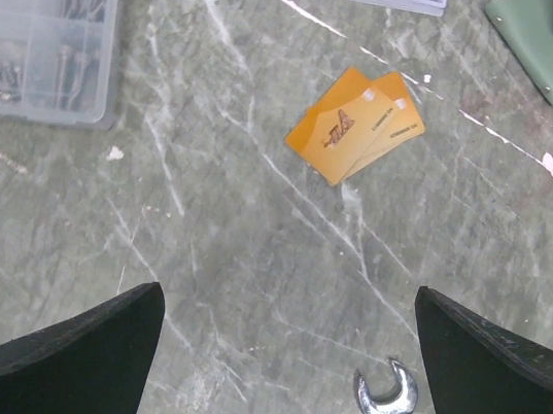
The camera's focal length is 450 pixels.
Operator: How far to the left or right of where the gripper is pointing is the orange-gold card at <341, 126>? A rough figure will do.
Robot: 3 cm right.
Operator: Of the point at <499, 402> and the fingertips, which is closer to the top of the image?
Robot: The fingertips.
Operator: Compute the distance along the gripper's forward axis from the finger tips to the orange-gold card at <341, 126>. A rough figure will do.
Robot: 22 cm.
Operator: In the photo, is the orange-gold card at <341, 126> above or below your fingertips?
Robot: Above.
